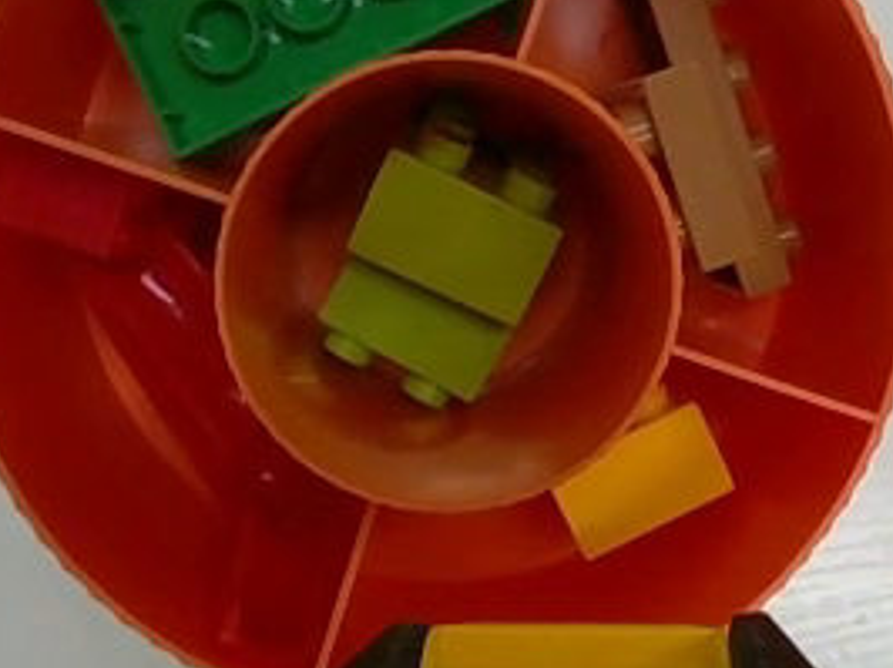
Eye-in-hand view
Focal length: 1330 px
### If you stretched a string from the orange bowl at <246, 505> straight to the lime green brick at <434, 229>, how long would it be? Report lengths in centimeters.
5.8 cm

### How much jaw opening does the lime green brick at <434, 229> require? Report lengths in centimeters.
1.8 cm

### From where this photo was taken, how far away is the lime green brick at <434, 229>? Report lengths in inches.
8.6 in

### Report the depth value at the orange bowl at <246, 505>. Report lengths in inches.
9.0 in

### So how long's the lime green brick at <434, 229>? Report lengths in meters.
0.031 m

